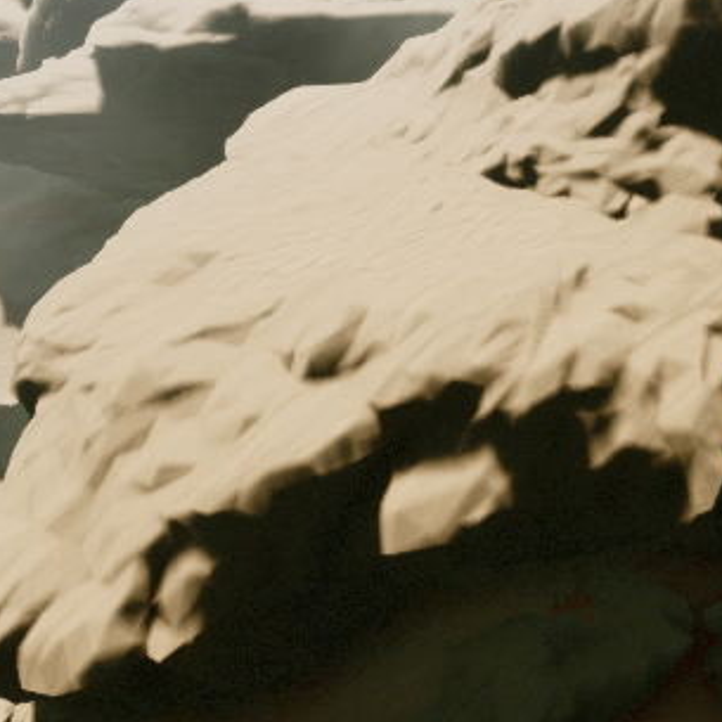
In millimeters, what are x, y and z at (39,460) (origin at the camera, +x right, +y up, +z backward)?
(-5546, -1603, -15591)

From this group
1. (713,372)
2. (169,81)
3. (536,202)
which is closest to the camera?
(713,372)

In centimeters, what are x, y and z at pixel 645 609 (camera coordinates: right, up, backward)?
(438, -374, -1156)

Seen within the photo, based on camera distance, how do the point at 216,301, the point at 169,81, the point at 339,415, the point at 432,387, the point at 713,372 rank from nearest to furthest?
the point at 713,372 → the point at 432,387 → the point at 339,415 → the point at 216,301 → the point at 169,81

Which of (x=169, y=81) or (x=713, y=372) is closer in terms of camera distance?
(x=713, y=372)

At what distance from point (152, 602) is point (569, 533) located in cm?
649

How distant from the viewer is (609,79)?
13422 mm

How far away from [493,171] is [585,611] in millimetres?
8591

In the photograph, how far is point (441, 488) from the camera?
1107 centimetres

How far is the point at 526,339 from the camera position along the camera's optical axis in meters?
11.0

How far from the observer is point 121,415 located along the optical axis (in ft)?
48.8

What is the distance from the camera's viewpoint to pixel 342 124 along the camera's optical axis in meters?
21.3

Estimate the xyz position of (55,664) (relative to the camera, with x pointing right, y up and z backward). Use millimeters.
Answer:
(-4248, -4285, -13146)

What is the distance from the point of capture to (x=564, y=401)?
10538 millimetres

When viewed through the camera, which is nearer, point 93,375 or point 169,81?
point 93,375

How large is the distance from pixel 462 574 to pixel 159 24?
43.0m

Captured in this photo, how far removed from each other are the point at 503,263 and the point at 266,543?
562 centimetres

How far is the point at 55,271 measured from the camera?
62.6 m

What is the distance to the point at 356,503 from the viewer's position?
12214mm

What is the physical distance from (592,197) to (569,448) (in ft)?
17.0

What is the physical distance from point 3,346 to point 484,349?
53.2 m

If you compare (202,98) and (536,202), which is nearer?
(536,202)

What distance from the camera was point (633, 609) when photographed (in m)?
11.6
